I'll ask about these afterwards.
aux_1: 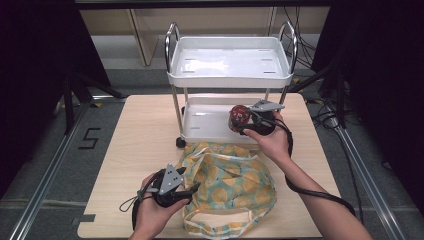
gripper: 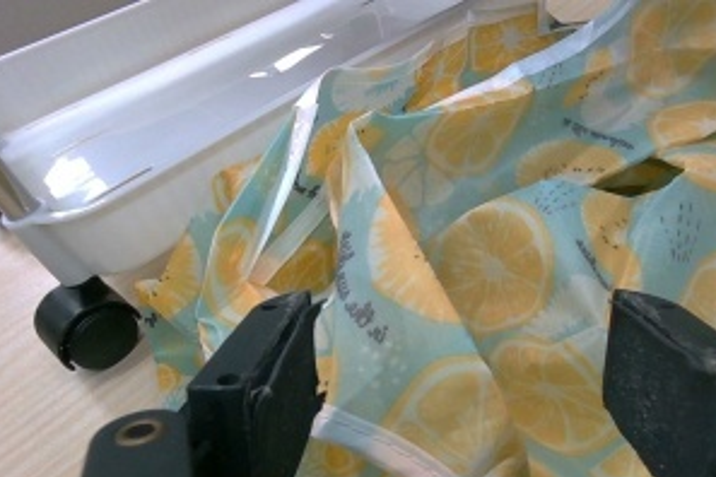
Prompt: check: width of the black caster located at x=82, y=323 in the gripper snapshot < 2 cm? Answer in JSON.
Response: {"value": false}

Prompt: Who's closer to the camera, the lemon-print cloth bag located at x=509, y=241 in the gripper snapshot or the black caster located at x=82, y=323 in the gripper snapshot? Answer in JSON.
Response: {"value": "lemon-print cloth bag"}

